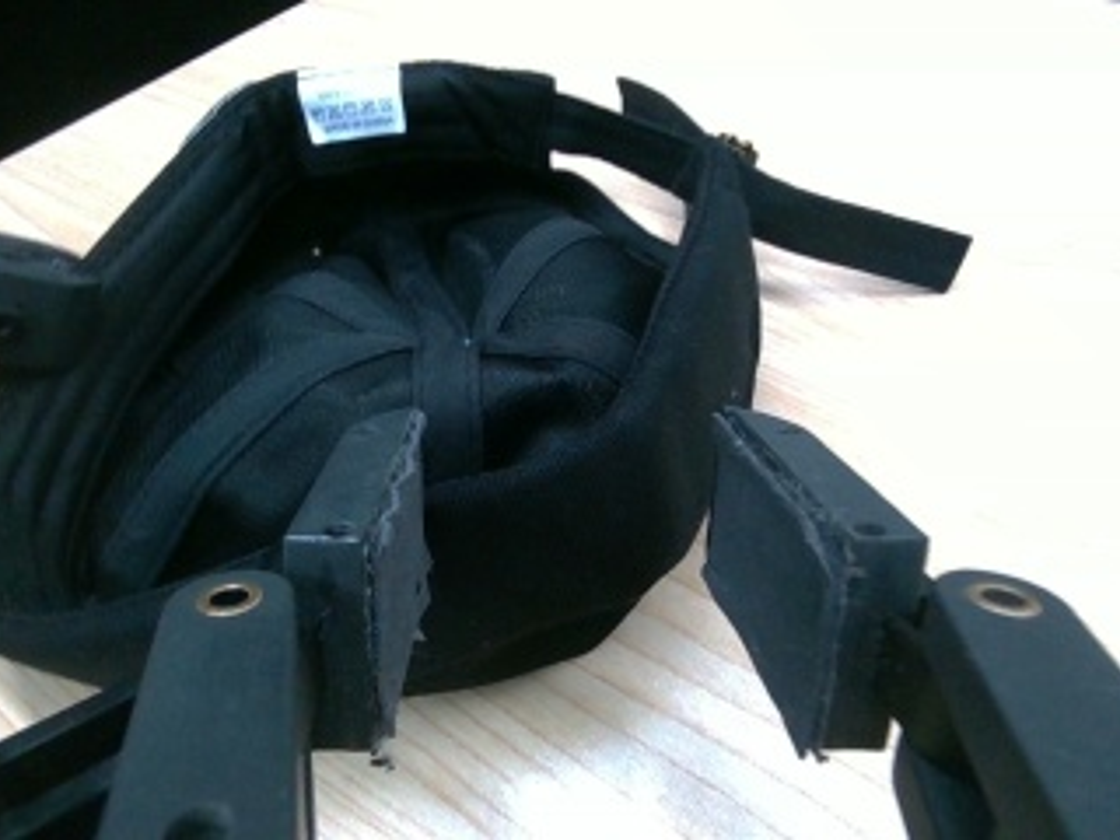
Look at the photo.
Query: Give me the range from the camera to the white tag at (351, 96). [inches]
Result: Somewhere near 8.2 inches.
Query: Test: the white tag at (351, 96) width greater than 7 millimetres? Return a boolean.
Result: true
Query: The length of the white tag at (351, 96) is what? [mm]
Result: Somewhere around 27 millimetres.
